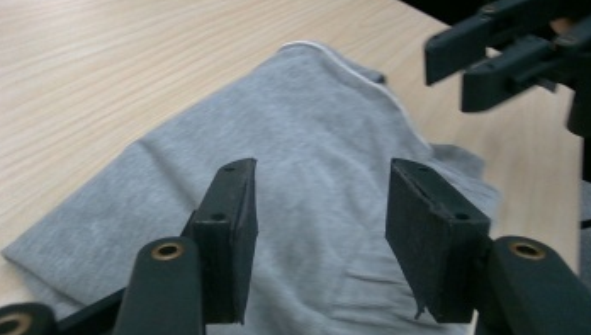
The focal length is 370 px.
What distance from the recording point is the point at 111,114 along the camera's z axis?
9.34 inches

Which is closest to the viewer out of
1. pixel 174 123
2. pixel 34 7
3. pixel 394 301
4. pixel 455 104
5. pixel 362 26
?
pixel 394 301

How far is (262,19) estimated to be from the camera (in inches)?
14.55

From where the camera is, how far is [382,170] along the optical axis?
261 mm

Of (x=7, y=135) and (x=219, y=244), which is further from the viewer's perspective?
(x=7, y=135)

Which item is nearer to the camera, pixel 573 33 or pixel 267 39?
pixel 573 33

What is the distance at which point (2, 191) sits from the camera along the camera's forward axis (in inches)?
7.32

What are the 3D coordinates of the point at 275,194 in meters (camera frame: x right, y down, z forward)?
(-0.012, 0.016, 0.221)

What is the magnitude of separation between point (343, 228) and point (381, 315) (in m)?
0.053

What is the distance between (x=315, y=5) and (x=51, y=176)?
1.083ft

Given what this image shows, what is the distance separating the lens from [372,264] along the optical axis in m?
0.205

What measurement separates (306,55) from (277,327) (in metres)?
0.227

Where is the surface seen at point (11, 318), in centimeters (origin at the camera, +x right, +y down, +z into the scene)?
(-4.3, 2.3, 5.6)

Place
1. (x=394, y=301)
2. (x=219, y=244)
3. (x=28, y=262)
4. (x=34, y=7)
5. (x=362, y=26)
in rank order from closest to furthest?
(x=219, y=244)
(x=28, y=262)
(x=394, y=301)
(x=34, y=7)
(x=362, y=26)

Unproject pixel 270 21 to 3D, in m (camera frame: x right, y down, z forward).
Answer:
(-0.025, -0.148, 0.371)

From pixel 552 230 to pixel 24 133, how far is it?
35.9 cm

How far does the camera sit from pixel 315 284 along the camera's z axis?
18.9cm

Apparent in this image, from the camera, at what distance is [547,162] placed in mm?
328

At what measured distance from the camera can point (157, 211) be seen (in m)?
0.192

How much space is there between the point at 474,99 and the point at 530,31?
0.258ft

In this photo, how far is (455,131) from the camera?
1.064ft

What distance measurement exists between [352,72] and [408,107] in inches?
2.43

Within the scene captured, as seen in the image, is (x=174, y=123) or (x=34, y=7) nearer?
(x=174, y=123)
